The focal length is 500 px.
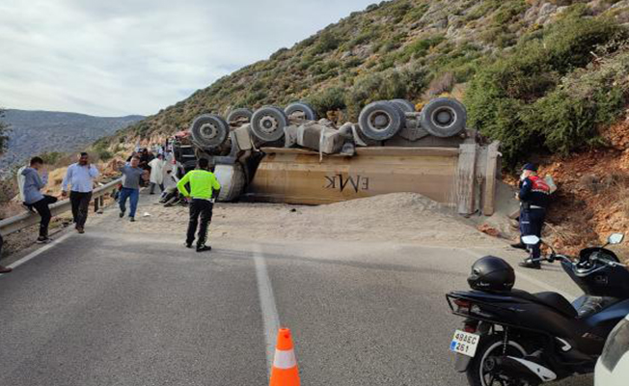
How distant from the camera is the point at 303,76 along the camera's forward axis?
4697 cm

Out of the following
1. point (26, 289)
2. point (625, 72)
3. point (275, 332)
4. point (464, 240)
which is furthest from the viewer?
point (625, 72)

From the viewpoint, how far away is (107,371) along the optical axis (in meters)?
3.91

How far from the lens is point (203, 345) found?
4.41m

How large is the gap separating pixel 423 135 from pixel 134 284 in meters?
9.33

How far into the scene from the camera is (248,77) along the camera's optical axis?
56.8m

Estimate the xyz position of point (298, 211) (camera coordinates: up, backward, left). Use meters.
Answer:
(-0.49, -12.98, 0.41)

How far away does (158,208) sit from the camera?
45.6 feet

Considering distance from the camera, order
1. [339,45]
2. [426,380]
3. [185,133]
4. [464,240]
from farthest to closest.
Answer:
1. [339,45]
2. [185,133]
3. [464,240]
4. [426,380]

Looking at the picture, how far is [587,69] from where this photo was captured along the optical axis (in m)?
14.4

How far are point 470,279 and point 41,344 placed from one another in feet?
12.1

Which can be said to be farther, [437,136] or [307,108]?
[307,108]

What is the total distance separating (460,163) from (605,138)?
3.52m

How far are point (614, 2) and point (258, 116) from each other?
19831mm

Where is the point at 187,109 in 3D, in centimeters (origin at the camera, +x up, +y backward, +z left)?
(951, -5681, 1446)

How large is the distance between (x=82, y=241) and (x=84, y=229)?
5.05ft

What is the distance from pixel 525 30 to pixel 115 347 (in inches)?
1201

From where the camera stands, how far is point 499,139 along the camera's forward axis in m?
14.5

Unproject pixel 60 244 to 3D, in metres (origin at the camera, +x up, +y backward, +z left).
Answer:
(-0.93, -8.95, 4.56)

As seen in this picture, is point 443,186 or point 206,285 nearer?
point 206,285

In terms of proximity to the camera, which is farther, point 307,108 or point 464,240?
point 307,108

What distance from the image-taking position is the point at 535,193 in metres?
8.52

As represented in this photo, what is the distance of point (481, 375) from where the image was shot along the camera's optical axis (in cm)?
346
